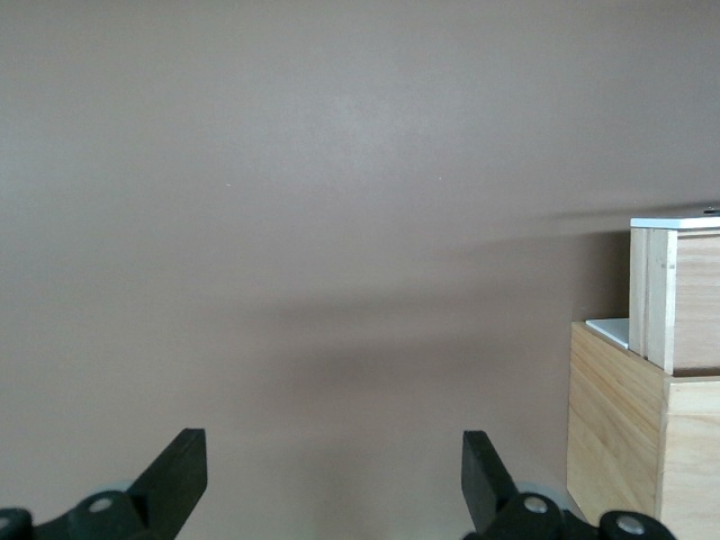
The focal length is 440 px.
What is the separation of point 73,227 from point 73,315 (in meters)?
0.122

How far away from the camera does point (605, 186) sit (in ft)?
1.814

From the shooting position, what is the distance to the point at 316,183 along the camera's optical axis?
56.1 centimetres

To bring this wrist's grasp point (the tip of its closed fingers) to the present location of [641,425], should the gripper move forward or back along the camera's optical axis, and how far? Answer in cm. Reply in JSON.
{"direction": "forward", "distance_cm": 27.1}

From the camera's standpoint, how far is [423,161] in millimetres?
553

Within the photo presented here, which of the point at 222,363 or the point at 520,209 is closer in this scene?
the point at 520,209

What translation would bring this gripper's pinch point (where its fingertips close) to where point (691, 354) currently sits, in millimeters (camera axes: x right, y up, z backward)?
(329, -15, -255)

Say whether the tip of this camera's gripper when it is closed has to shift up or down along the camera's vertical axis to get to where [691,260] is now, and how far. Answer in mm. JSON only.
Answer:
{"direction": "up", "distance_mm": 76}

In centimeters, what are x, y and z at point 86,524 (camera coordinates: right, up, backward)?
(-6.2, -5.6, -9.7)

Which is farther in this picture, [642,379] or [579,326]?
[579,326]

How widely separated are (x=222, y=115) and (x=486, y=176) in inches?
13.55

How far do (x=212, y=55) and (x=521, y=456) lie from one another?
67.8 cm

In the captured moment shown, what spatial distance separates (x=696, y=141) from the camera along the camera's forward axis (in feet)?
1.774

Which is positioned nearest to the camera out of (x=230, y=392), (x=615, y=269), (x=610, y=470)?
(x=610, y=470)

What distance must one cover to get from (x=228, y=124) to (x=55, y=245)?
0.952 ft

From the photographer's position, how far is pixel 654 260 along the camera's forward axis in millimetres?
425

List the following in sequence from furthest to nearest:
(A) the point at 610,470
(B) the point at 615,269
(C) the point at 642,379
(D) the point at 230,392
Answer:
(D) the point at 230,392, (B) the point at 615,269, (A) the point at 610,470, (C) the point at 642,379

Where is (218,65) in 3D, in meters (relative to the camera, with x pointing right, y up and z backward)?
(-0.180, 0.260, -0.539)

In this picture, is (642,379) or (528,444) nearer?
(642,379)

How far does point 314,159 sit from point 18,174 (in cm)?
39.2

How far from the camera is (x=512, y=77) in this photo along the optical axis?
0.533m

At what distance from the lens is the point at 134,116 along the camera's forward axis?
55.2cm

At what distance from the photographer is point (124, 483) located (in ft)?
2.104

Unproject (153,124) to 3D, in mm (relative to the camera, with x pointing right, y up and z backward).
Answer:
(-268, 192, -553)

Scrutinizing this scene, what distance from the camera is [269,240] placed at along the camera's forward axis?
0.575 m

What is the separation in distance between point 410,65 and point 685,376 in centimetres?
45.1

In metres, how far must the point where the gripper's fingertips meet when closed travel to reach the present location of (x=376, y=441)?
0.490
